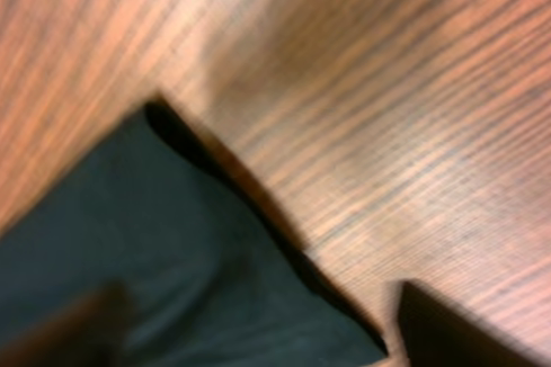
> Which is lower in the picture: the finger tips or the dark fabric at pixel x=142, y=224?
the finger tips
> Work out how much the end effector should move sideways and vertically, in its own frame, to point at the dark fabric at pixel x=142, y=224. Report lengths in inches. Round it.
left: 3, then down: 2
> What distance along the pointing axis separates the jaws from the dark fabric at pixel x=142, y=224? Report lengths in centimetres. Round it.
10
